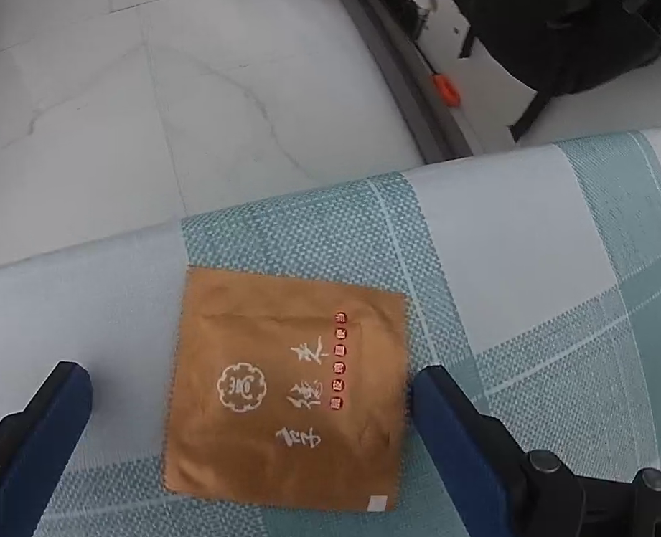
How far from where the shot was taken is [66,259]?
0.368 ft

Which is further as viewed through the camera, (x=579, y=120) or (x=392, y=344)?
(x=579, y=120)

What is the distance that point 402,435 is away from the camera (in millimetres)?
112

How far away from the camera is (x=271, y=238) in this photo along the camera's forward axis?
12.5 centimetres

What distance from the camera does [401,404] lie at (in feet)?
0.375

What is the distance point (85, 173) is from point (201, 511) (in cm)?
60.4

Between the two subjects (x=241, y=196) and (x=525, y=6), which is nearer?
(x=525, y=6)

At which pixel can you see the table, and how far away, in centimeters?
(573, 269), 14.2 centimeters

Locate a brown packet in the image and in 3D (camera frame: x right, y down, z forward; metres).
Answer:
(286, 391), at (-0.011, 0.031, 0.110)

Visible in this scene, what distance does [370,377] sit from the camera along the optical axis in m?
0.115

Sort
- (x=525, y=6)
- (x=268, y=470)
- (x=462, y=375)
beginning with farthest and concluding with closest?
(x=525, y=6) > (x=462, y=375) > (x=268, y=470)

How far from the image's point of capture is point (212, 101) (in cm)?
64.0

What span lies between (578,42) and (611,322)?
0.279 meters

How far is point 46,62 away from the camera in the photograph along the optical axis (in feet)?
2.022

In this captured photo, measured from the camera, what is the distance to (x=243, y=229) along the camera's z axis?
0.408 ft

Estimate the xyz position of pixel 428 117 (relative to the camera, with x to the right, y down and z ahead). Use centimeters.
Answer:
(16.3, -23.6, 66.6)

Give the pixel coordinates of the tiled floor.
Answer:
(142, 18)

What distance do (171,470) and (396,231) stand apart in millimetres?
93

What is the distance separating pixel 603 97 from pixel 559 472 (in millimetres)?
511

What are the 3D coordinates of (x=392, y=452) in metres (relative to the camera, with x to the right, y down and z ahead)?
(0.018, 0.048, 0.110)
